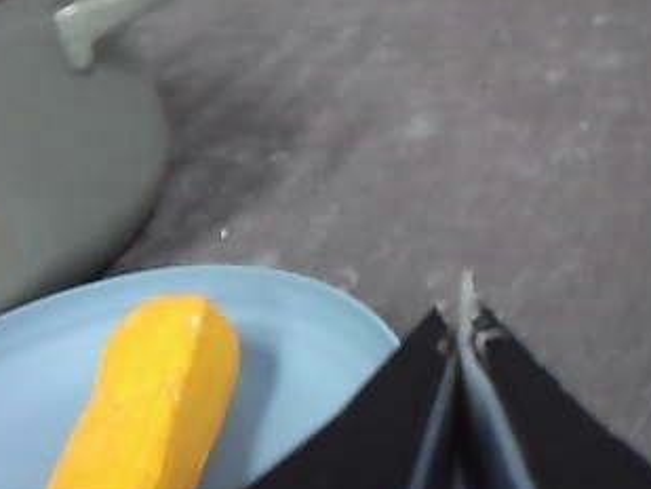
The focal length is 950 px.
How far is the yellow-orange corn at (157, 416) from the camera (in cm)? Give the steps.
Actual size ≈ 4.0 cm
Edges: (93, 389), (215, 440)
Apparent size = √((215 - 93)² + (440 - 389)²) = 132 px
Distance = focal length · actual size / apparent size = 950 · 4.0 / 132 = 28.8 cm
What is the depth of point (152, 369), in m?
0.290
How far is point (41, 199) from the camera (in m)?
0.354
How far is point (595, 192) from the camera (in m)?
0.419
